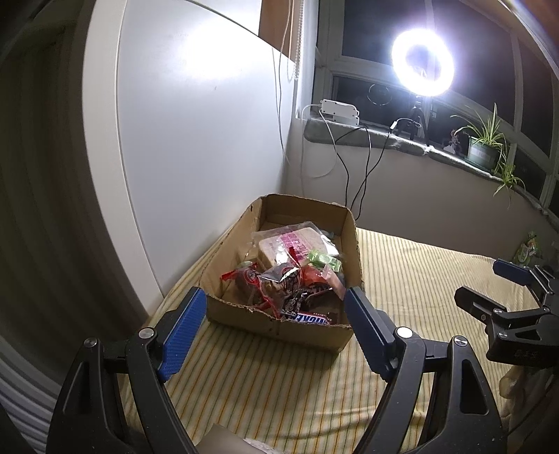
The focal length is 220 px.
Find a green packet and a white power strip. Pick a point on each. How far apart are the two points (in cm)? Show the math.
Green packet: at (319, 259), depth ≈ 28.0 cm
White power strip: at (346, 114), depth ≈ 64.3 cm
Gap across the image ≈ 48.5 cm
Depth gap = 64.3 − 28.0 = 36.3 cm
Straight-line distance = √(gap across the image² + depth gap²) = √(48.5² + 36.3²) = 60.6 cm
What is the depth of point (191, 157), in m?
0.260
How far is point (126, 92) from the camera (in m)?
0.126
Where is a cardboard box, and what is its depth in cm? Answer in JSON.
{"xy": [274, 210], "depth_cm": 41.4}
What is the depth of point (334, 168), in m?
0.688
